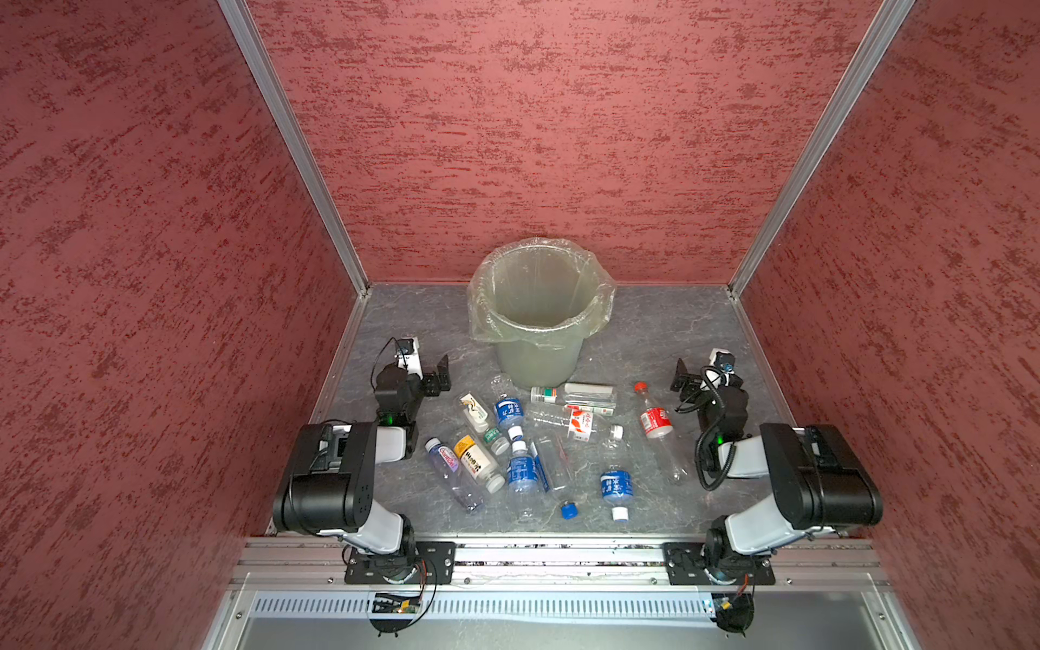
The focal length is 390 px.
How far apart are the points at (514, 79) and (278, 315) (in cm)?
71.8
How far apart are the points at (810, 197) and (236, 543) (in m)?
1.458
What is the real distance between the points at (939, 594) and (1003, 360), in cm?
40.7
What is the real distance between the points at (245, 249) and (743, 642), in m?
1.755
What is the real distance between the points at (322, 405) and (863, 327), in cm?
126.3
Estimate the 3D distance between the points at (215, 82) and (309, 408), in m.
0.716
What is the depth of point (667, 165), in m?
0.957
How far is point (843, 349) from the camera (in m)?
0.853
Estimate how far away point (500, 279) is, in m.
0.929
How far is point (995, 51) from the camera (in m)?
0.575
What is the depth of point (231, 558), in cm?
74.5
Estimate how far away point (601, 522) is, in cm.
80.9
